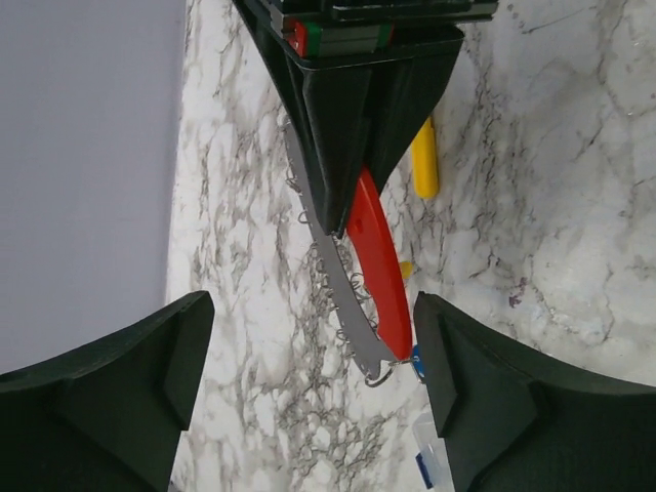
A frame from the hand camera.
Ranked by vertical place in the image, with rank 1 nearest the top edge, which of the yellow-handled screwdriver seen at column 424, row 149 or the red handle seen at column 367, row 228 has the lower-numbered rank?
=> the yellow-handled screwdriver
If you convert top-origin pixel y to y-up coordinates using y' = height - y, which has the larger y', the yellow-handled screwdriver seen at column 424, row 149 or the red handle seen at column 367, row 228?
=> the yellow-handled screwdriver
